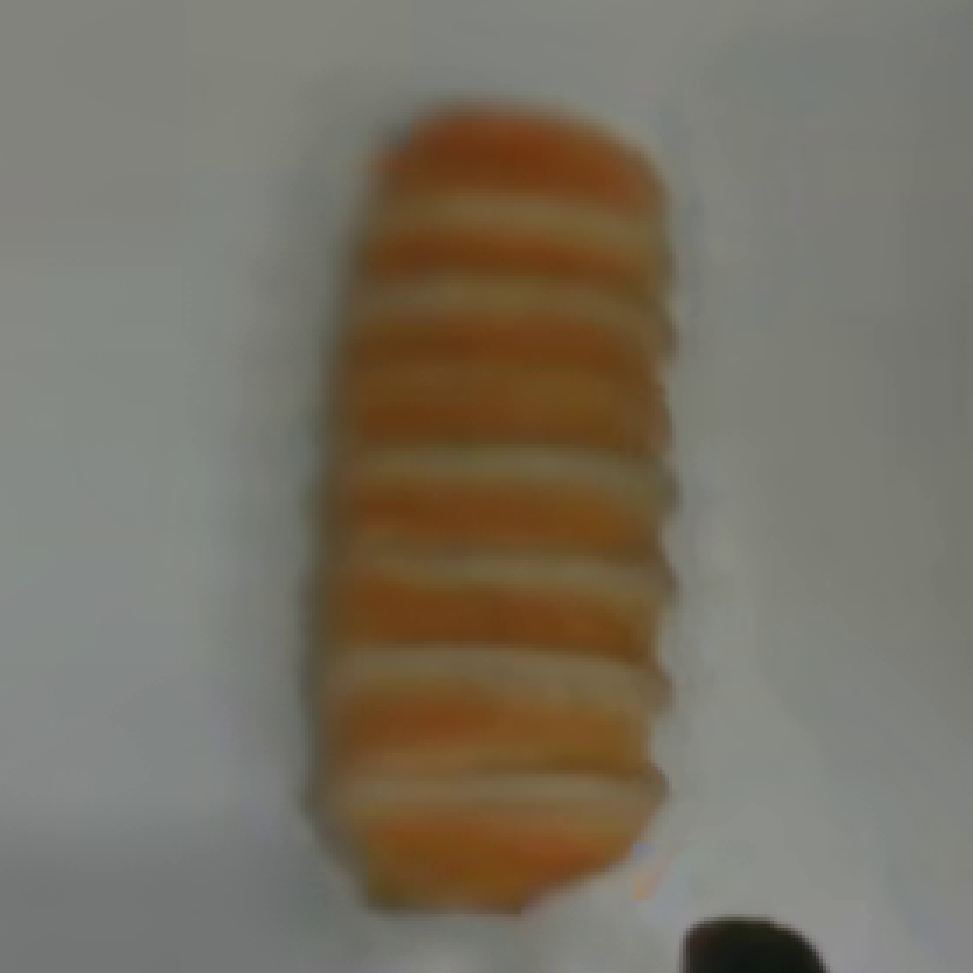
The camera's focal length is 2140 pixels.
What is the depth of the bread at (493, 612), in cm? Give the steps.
True size ~ 14.7 cm
Endpoints: (483, 909), (511, 111)
Size in pixels = sqrt((511 - 483)**2 + (909 - 111)**2) = 798 px
Depth = focal length * true size / size in pixels = 2140 * 14.7 / 798 = 39.4 cm
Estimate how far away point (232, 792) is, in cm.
39.7
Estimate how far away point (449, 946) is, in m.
0.394
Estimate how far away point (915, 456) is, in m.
0.423
